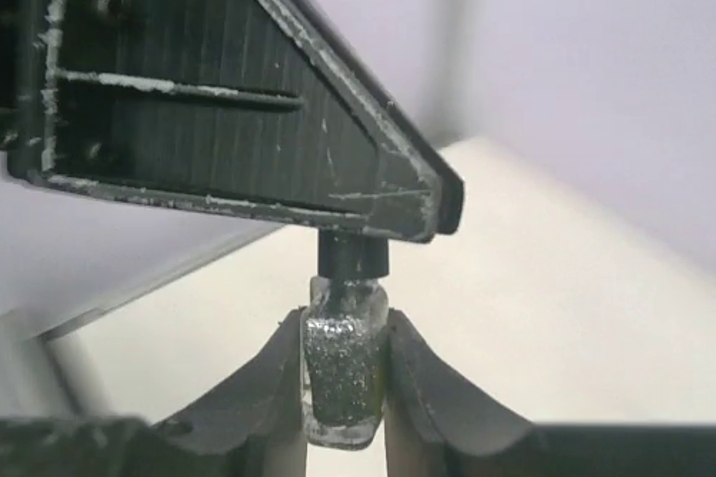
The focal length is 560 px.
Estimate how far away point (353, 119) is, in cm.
10.8
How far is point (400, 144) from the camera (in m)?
0.106
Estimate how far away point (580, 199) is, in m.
0.817
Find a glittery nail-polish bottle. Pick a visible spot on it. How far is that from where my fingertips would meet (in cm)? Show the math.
Where the fingertips would meet: pixel (347, 322), depth ~ 14.9 cm
Glittery nail-polish bottle: pixel (346, 390), depth ~ 11.9 cm
Forward = object depth - fingertip depth = 11.9 - 14.9 = -3.0 cm
Right of the fingertips ~ 0.0 cm
Down from the fingertips ~ 1.1 cm
Distance = sqrt(forward**2 + right**2 + down**2) = sqrt((-3.0)**2 + 0.0**2 + 1.1**2) = 3.2 cm
